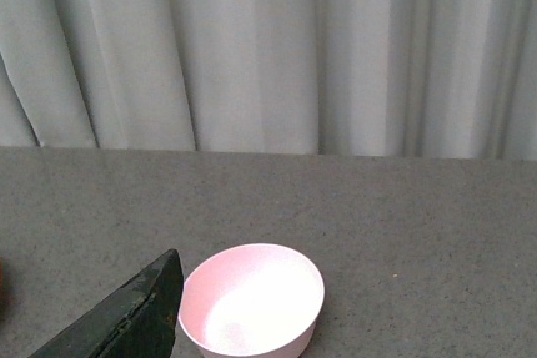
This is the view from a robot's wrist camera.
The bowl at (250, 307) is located 39 centimetres from the end effector's fingertips.
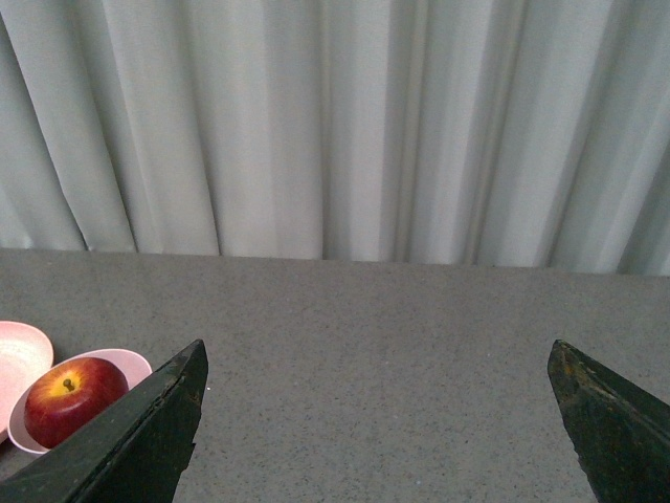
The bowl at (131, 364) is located 41 centimetres from the end effector's fingertips.
